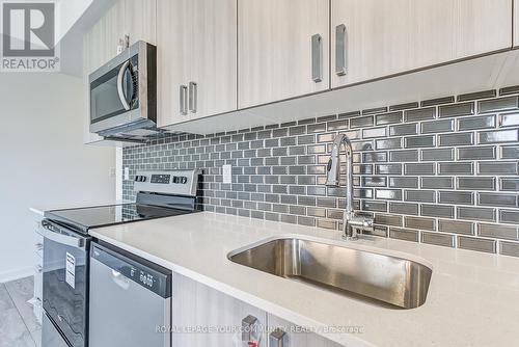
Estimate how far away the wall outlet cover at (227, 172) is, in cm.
154.4
